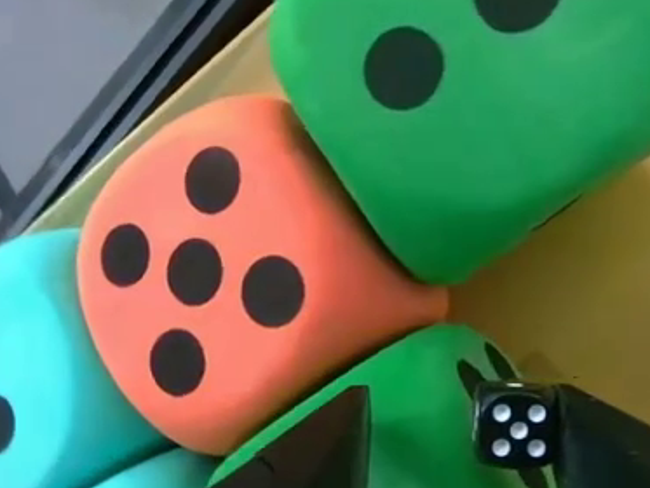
offset fingertips→the big foam dice located at (225, 274), gripper frame, all three axes
(A) right by 5.5 cm / up by 1.6 cm / forward by 3.3 cm
(B) left by 5.5 cm / up by 1.6 cm / forward by 3.3 cm
Answer:
B
what's the side-to-side gap from the fingers to the small black die located at (516, 426)
Answer:
right by 0.8 cm
